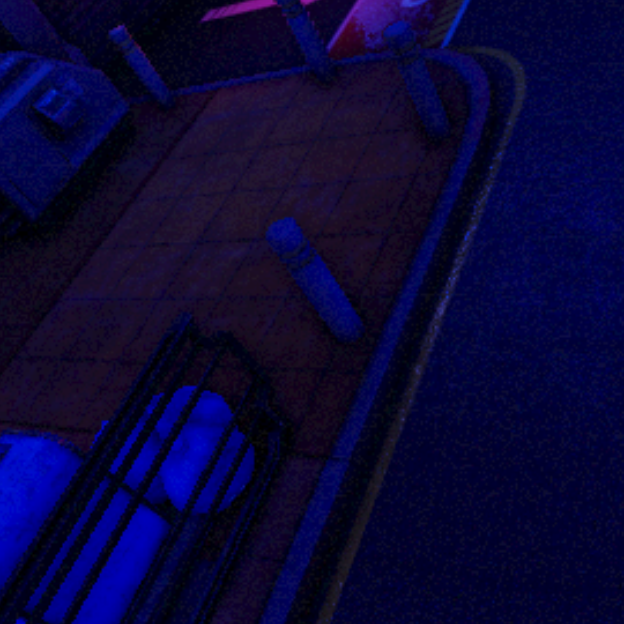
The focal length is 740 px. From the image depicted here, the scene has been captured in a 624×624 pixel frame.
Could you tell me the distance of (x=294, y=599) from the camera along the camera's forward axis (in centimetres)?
425

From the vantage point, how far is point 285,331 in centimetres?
582

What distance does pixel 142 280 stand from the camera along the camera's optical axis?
287 inches

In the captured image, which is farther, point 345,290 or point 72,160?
point 72,160

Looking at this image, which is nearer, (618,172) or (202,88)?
(618,172)

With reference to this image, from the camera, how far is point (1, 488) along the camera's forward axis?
13.7 feet

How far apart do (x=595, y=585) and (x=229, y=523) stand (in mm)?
2294

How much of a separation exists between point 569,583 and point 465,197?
3367 millimetres

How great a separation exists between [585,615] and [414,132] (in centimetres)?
462

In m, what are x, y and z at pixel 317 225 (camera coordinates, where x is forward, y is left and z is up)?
(6.57, -0.10, 0.76)

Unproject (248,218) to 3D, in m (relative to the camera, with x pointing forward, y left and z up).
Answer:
(7.18, 0.53, 0.89)

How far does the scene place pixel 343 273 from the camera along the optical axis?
19.5 feet

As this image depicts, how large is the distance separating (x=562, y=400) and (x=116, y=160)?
6741 mm

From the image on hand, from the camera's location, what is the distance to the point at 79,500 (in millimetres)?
3724

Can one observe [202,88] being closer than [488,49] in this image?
No

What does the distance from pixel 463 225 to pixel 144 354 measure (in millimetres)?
2864

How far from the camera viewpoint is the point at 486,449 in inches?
176

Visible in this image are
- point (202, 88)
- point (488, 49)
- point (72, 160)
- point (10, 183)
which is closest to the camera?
point (488, 49)

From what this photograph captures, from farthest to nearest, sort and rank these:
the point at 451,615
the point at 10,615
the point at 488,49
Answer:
the point at 488,49, the point at 451,615, the point at 10,615

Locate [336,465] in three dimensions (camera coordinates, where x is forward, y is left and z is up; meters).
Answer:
(4.71, -0.19, -0.97)

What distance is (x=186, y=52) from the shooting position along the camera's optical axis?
37.8ft

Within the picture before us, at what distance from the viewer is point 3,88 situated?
8.85 meters

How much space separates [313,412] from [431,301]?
125 cm
